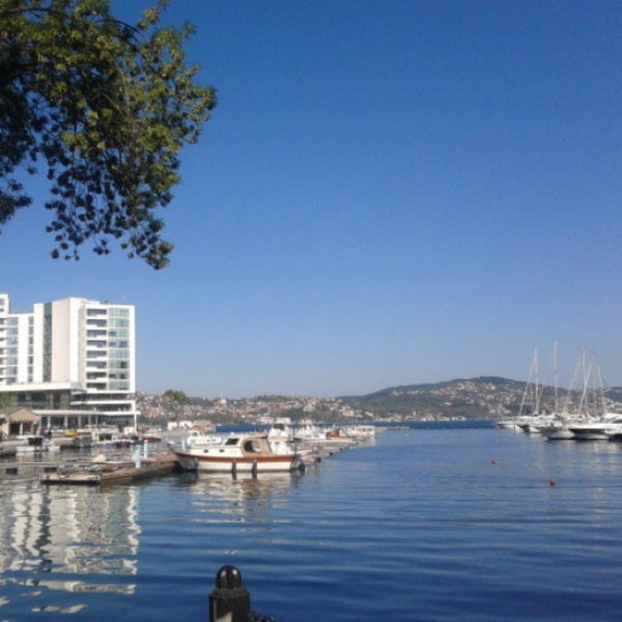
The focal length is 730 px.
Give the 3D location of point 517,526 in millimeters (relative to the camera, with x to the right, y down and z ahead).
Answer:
(7804, 8117, 27516)

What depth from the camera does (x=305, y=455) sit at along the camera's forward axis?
65.8 metres

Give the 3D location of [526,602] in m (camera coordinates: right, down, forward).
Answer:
(4.82, 6.53, 16.33)

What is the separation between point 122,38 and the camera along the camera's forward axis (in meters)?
13.4

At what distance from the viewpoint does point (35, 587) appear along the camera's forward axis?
17.7m

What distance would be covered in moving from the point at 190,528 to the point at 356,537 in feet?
22.0

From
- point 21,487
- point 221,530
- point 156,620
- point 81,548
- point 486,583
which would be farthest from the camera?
point 21,487

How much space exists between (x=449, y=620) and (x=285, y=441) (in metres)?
57.7

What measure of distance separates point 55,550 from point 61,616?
8094 mm

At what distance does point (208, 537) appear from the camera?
25.5 meters

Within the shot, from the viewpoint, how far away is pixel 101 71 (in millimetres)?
12891

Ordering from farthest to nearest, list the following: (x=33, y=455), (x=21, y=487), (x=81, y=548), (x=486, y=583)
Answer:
1. (x=33, y=455)
2. (x=21, y=487)
3. (x=81, y=548)
4. (x=486, y=583)

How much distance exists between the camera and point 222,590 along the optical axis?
7.21 metres

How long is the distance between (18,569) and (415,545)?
38.4 ft

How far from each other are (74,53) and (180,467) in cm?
4616

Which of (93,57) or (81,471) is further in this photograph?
(81,471)

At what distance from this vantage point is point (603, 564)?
20453 millimetres

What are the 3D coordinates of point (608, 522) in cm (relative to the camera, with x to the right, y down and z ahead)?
(1162, 829, 2853)

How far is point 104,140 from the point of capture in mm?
13453

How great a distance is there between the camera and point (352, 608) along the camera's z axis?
1584 centimetres

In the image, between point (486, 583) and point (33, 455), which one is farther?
point (33, 455)

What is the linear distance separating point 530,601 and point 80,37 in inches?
581

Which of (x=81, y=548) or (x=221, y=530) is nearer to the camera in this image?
(x=81, y=548)
